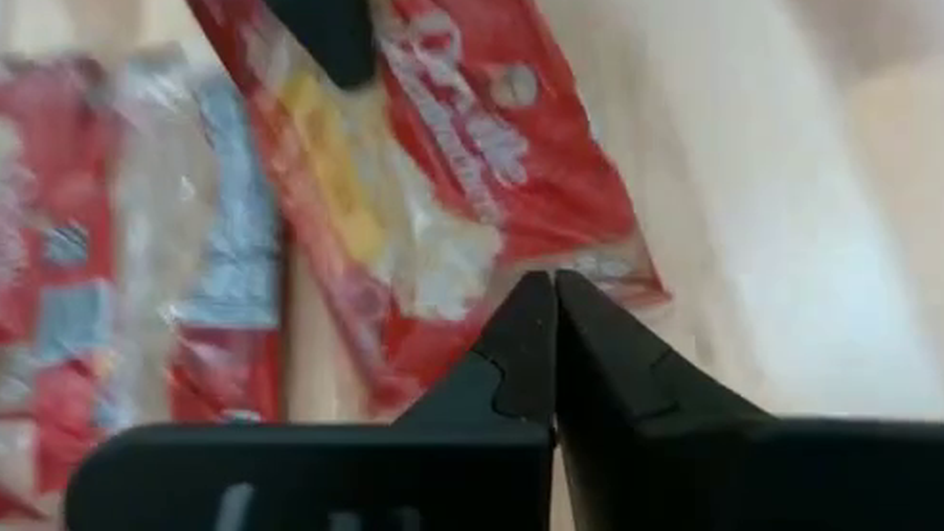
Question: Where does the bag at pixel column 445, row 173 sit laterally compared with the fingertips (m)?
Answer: Something like 0.024 m to the left.

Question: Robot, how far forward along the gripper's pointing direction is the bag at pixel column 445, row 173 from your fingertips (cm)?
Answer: 7.5 cm.

